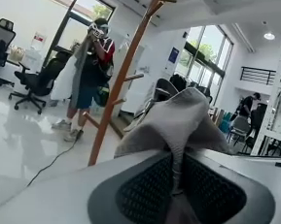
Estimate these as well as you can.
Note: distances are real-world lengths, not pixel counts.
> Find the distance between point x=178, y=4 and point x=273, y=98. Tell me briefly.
Just about 2.78m.
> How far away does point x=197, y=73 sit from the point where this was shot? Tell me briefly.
About 5.34m.
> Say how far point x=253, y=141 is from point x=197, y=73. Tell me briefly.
3.81m or so.
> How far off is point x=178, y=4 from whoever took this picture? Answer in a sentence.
Point x=178, y=4 sits about 2.50m away.
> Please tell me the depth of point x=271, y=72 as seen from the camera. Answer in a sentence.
It's 5.16m away.
